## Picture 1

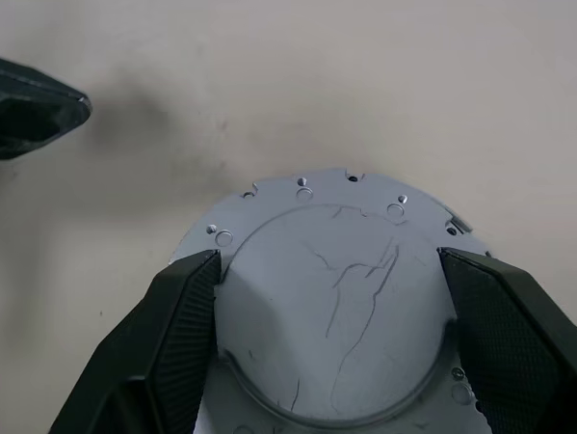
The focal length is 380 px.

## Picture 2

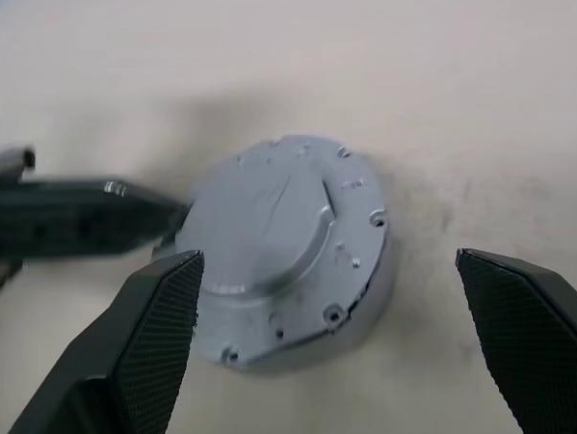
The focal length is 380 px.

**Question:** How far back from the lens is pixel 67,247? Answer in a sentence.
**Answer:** The depth is 14.5 cm.

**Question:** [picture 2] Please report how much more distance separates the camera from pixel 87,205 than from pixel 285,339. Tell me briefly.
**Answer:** 2.4 cm behind.

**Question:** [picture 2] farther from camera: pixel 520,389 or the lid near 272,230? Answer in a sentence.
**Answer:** The lid near 272,230 is more distant.

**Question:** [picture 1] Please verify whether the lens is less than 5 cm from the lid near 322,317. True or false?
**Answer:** false

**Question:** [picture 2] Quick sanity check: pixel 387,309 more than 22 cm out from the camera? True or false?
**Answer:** false

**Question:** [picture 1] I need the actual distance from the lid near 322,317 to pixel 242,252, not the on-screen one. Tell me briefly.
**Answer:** 2.7 cm

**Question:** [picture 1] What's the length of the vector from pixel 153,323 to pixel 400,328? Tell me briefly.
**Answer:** Approximately 5.5 cm.

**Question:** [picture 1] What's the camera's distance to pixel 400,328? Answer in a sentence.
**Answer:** It's roughly 8.8 cm from the lens.

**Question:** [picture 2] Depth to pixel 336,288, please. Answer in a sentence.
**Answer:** Its depth is about 11.8 cm.

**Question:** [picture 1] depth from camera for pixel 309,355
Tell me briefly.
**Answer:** 8.5 cm or so.

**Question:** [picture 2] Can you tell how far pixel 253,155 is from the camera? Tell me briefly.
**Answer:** 15.9 cm, roughly.

